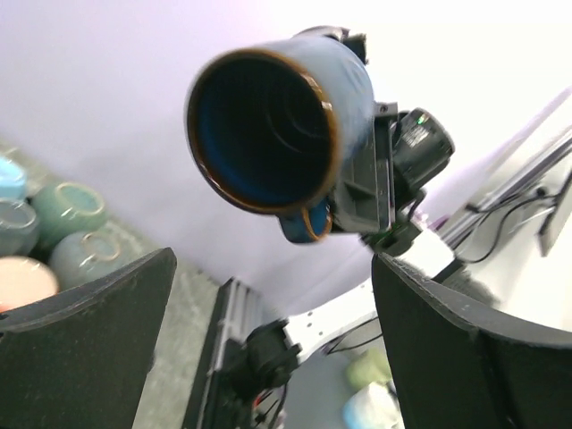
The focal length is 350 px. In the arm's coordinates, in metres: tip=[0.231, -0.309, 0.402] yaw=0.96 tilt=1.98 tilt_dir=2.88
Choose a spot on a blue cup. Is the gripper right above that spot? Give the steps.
Blue cup: pixel (281, 111)
Spot straight below the gripper: (270, 258)
Gap right in the picture ≈ -0.034 m, ignoring height (the point only appears right of the landing spot because of the viewpoint)
Gap up in the picture ≈ 0.046 m
Picture right, in the arm's axes = (cos(yaw), sin(yaw)) = (cos(0.96), sin(0.96)) = (0.574, 0.819)
Picture up, in the arm's axes = (-sin(yaw), cos(yaw)) = (-0.819, 0.574)
Move = gap right × picture right + gap up × picture up = -0.034 × (0.574, 0.819) + 0.046 × (-0.819, 0.574) = (-0.057, -0.001) m
Goal = tip + move = (0.231, -0.309) + (-0.057, -0.001) = (0.174, -0.310) m
Length of the move = √((-0.057)² + (-0.001)²) = 0.057 m
Lined up (within 0.02 m)? 0.057 ≥ 0.02, so no
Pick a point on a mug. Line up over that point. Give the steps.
Mug: pixel (19, 219)
Spot straight below the gripper: (270, 258)
Gap right in the picture ≈ -0.195 m
Gap up in the picture ≈ 0.248 m
Picture right, in the arm's axes = (cos(yaw), sin(yaw)) = (cos(0.96), sin(0.96)) = (0.574, 0.819)
Picture up, in the arm's axes = (-sin(yaw), cos(yaw)) = (-0.819, 0.574)
Move = gap right × picture right + gap up × picture up = -0.195 × (0.574, 0.819) + 0.248 × (-0.819, 0.574) = (-0.315, -0.017) m
Goal = tip + move = (0.231, -0.309) + (-0.315, -0.017) = (-0.084, -0.326) m
Length of the move = √((-0.315)² + (-0.017)²) = 0.315 m
Already lined up (within 0.02 m)? 0.315 ≥ 0.02, so no
